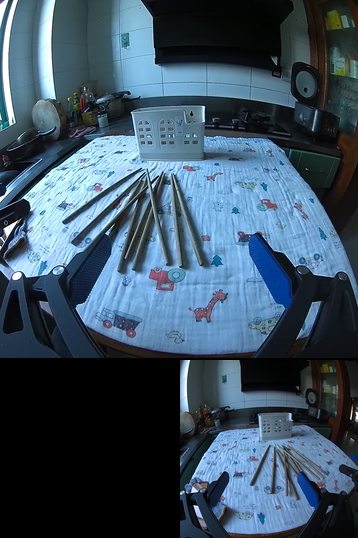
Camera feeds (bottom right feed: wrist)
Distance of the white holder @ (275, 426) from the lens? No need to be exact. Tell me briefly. Looks like 436 mm.
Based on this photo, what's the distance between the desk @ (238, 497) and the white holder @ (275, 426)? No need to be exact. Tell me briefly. Close to 368 mm.
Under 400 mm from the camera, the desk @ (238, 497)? yes
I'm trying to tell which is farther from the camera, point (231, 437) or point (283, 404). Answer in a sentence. It's point (283, 404).
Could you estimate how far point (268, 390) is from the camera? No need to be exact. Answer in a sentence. I'd say 981 mm.
